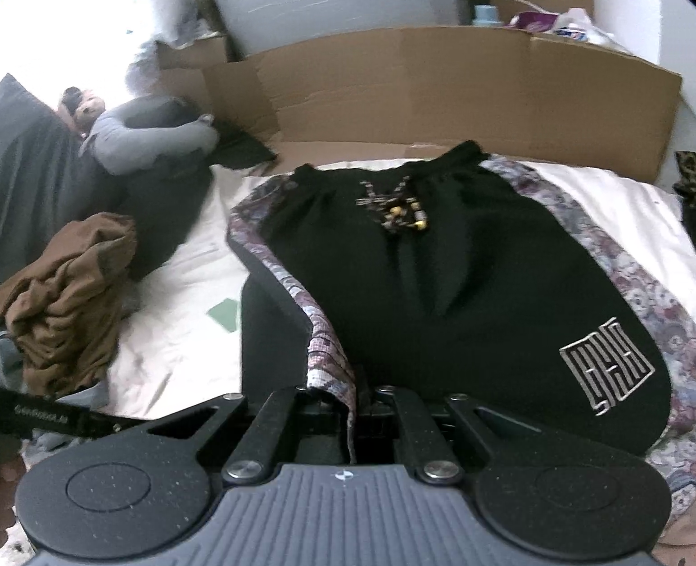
<question>What's the straight distance from the point at (565, 89) over to the point at (526, 51)?
A: 5.4cm
B: 8.0cm</question>
<answer>B</answer>
<question>Is it more than 20cm from the camera to the point at (385, 109)?
A: No
B: Yes</question>
<answer>B</answer>
<question>What's the distance from my viewpoint to the point at (150, 407)?
A: 7.5cm
B: 35.3cm
C: 16.3cm</question>
<answer>B</answer>
